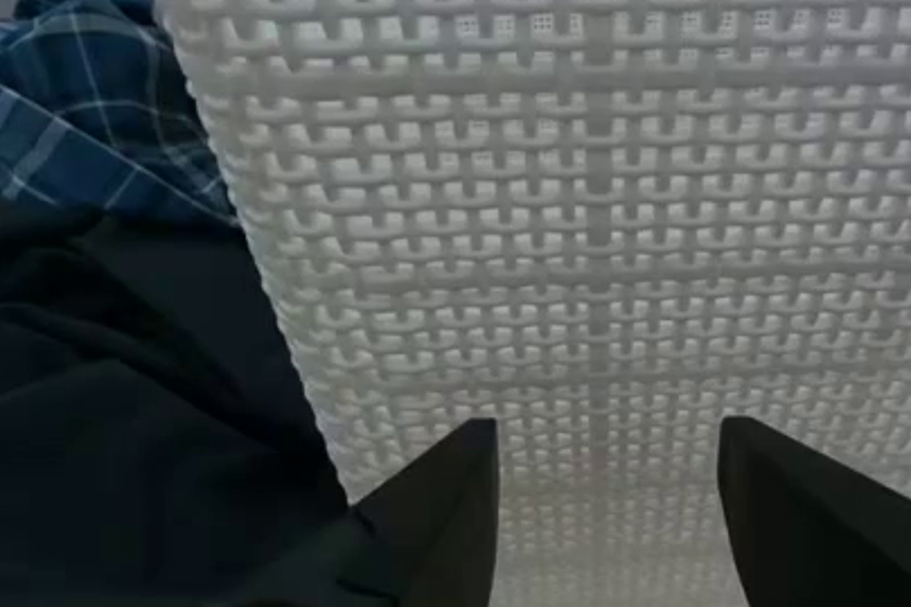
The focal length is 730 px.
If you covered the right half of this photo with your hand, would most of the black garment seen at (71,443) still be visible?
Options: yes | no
yes

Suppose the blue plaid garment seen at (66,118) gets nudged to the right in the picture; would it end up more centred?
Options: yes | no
yes

